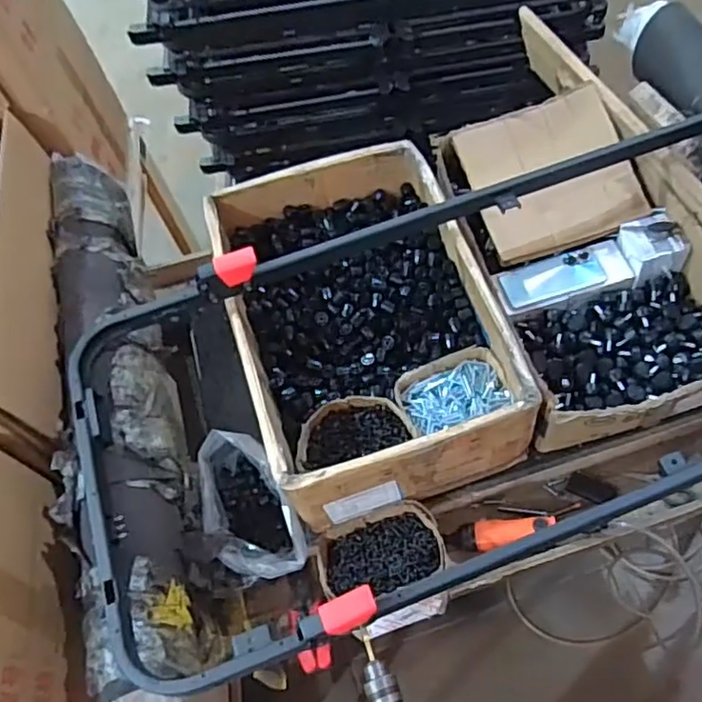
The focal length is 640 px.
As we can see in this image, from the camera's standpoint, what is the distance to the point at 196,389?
115.5 centimetres

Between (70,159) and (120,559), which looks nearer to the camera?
(120,559)

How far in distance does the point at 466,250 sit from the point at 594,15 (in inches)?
40.49

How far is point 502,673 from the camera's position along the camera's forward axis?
137.9 cm

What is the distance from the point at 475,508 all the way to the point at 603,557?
0.63 meters

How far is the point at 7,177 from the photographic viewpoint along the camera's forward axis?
1011 millimetres

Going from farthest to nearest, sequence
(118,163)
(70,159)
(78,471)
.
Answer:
(118,163), (70,159), (78,471)

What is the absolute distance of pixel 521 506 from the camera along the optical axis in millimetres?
922

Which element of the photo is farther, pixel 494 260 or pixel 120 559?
pixel 494 260

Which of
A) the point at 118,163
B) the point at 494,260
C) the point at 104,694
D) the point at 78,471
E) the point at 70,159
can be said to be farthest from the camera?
the point at 118,163

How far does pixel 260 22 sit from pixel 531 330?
3.421ft

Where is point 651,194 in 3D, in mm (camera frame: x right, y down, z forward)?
(496, -251, 1007)

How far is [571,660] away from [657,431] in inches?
29.23

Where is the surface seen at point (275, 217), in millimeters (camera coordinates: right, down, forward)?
(-108, -208, 1085)

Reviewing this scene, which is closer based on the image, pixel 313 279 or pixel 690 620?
pixel 313 279

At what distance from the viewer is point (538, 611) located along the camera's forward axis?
1387mm

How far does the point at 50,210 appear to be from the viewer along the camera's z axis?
1.09m

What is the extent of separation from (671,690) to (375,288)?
1089 millimetres

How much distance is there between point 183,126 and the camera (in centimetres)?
178.6

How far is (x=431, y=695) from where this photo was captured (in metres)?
1.37

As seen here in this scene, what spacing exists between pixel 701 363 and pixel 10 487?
36.26 inches

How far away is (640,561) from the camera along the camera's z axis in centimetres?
136.9

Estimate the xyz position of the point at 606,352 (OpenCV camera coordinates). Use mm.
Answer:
(392, 5, 918)
